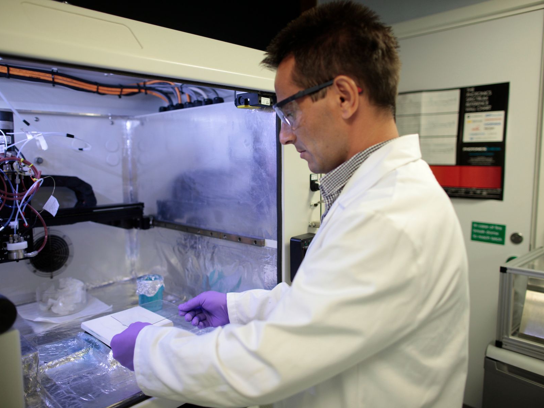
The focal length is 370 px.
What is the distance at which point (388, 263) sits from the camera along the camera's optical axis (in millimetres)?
601

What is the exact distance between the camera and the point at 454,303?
735 millimetres

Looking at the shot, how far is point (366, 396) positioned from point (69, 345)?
0.94 meters

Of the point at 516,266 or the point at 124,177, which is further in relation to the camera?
the point at 124,177

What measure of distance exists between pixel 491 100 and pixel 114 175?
1.86 metres

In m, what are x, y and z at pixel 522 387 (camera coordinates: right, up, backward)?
(0.90, -0.67, -1.36)

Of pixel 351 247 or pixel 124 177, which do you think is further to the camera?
pixel 124 177

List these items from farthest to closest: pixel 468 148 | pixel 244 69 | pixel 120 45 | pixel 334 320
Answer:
pixel 468 148 > pixel 244 69 > pixel 120 45 > pixel 334 320

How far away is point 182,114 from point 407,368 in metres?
1.25

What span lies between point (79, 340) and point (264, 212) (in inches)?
29.1

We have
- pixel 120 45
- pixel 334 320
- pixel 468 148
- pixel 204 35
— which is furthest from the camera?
pixel 468 148

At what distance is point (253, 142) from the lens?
129cm

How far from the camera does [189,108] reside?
150cm

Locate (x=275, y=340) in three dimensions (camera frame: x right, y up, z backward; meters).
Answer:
(0.00, -0.23, -0.61)

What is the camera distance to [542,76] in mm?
1685

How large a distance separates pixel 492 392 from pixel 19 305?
1877 mm

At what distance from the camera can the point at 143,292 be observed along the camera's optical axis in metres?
1.48

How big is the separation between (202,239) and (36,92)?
0.86 m

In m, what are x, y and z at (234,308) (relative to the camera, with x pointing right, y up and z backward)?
(-0.11, -0.29, -1.03)

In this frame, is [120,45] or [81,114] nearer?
[120,45]

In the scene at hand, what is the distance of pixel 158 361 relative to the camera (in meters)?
0.69

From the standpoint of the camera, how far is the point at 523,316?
144 centimetres

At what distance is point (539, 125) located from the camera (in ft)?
5.62
